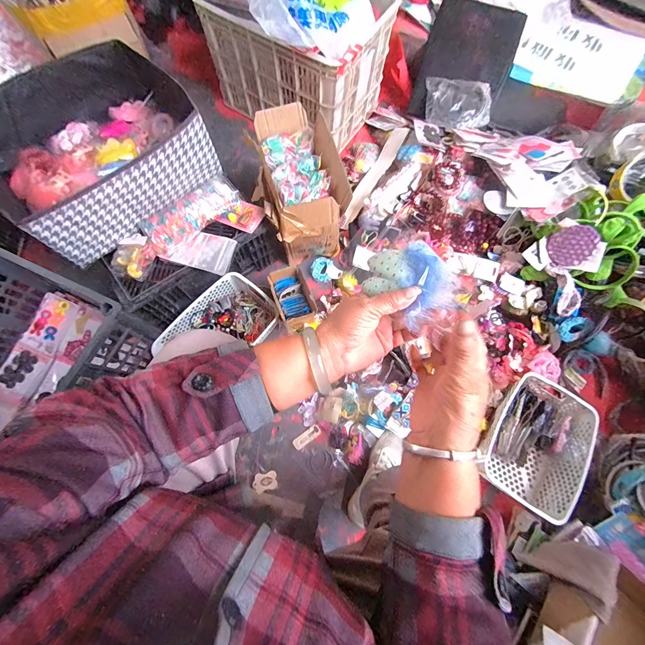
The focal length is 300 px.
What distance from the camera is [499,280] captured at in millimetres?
833

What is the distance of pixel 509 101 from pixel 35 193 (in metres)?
1.42

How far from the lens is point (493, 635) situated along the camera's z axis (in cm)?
22.6

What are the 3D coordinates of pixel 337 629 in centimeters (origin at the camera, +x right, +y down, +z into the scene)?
(1.1, 22.1, 21.4)

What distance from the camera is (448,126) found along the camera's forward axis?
973 mm

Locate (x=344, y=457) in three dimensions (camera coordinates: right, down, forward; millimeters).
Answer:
(56, 344, 756)

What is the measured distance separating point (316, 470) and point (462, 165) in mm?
976

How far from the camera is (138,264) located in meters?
0.67

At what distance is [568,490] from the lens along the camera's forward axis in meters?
0.68

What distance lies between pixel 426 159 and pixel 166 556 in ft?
3.50

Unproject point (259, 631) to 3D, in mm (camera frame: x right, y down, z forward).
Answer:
(-42, 206, 197)

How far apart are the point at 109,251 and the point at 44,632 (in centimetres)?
72.6

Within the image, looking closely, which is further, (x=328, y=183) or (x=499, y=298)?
(x=499, y=298)

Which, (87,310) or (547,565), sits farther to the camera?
(87,310)

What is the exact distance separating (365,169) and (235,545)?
3.427 ft

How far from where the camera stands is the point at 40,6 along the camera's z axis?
2.752 ft

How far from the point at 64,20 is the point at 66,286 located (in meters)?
0.79

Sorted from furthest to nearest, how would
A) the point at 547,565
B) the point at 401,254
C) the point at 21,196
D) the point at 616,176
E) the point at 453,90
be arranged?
1. the point at 453,90
2. the point at 616,176
3. the point at 21,196
4. the point at 547,565
5. the point at 401,254

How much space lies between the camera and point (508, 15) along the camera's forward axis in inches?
36.98

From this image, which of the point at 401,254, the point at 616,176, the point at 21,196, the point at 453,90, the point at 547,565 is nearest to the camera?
the point at 401,254

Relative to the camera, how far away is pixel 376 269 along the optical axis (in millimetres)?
320

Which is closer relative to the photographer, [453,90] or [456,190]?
[456,190]

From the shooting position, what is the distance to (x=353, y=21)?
0.75 m
